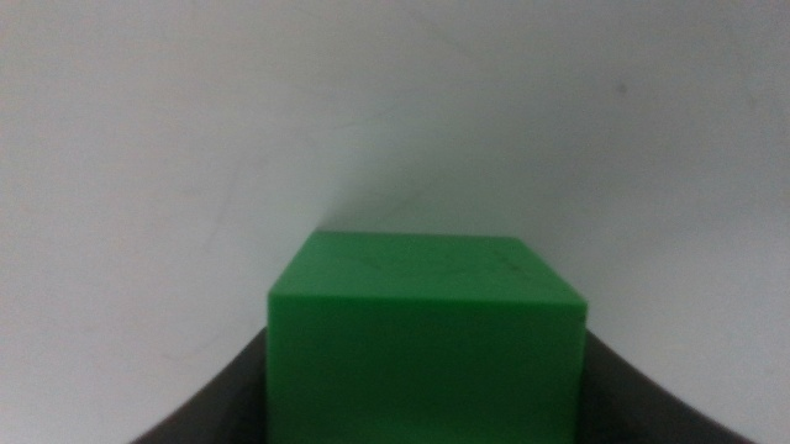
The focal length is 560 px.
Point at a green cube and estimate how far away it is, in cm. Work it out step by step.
Pixel: (426, 344)
Edge pixels: (268, 337), (584, 337)
Span in the image = 584 - 268 = 316 px
Real span ≈ 5.4 cm
Depth = focal length · real span / span in the image = 560 · 5.4 / 316 = 9.6 cm
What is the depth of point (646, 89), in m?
0.133
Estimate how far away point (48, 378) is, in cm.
14.1
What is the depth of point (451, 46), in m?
0.130
